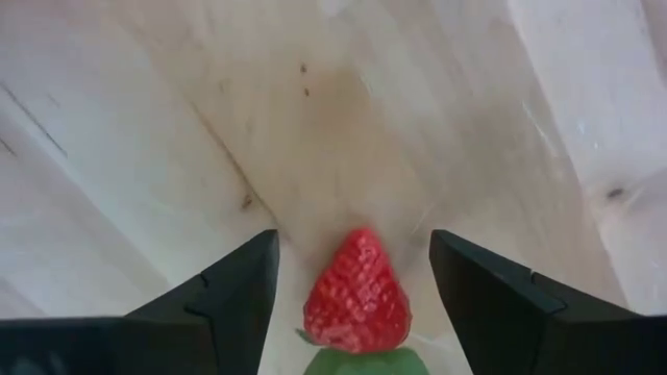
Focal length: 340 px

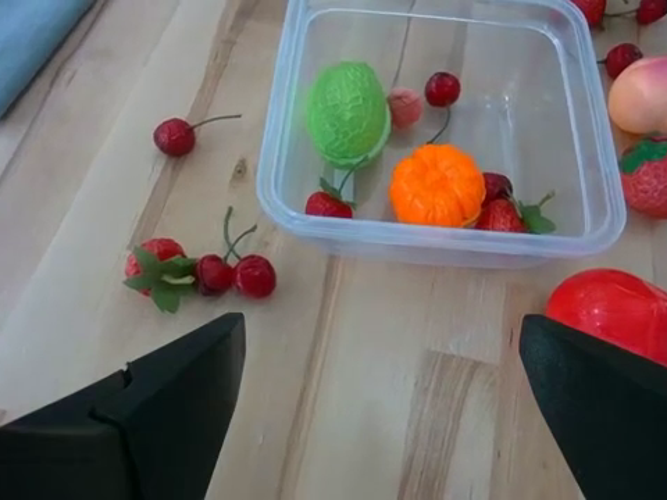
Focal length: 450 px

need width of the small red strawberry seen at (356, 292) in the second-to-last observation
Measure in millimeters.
31 mm

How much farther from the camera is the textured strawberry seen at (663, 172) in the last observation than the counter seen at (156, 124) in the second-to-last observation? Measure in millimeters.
156 mm

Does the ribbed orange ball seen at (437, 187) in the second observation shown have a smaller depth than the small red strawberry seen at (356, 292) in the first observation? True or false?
false

